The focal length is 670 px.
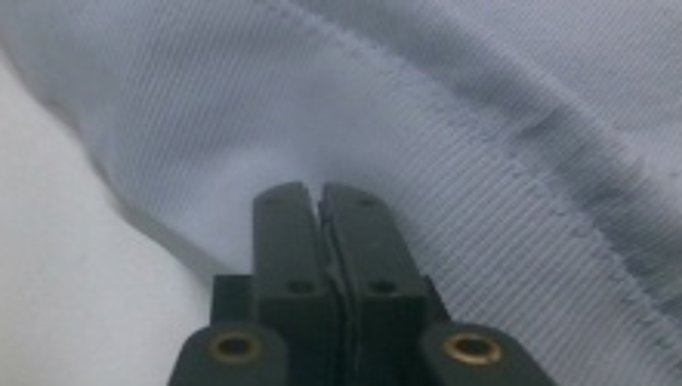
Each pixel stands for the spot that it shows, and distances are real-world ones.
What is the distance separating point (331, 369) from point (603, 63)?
7.4cm

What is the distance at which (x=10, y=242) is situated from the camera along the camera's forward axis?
15.3 cm

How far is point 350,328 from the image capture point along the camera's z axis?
0.081 m

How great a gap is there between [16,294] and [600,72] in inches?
5.01

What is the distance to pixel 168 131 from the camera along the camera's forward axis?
0.144 meters

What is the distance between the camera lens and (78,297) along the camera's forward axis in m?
0.145

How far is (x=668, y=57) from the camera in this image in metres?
0.126

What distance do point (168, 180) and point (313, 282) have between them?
0.075 meters

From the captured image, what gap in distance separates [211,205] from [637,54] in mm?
85

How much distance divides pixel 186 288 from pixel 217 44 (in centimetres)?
5.4

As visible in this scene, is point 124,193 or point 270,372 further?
point 124,193

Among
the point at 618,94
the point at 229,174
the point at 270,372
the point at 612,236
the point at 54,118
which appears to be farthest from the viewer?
the point at 54,118

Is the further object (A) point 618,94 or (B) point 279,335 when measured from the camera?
(A) point 618,94

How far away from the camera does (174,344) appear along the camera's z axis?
5.53 inches

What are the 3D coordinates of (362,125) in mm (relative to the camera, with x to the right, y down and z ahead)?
(3, -12, 116)

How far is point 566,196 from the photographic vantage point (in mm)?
98

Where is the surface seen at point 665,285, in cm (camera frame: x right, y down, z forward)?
(4.3, 1.2, 9.6)

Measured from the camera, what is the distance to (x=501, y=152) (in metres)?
0.100

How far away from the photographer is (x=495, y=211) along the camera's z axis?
0.098 meters

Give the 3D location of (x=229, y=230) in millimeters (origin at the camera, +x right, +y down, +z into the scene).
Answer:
(-23, 8, 135)

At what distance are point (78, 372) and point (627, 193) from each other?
10.8 cm

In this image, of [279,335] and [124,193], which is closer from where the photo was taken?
[279,335]

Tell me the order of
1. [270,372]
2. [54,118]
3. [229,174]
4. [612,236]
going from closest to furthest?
[270,372]
[612,236]
[229,174]
[54,118]
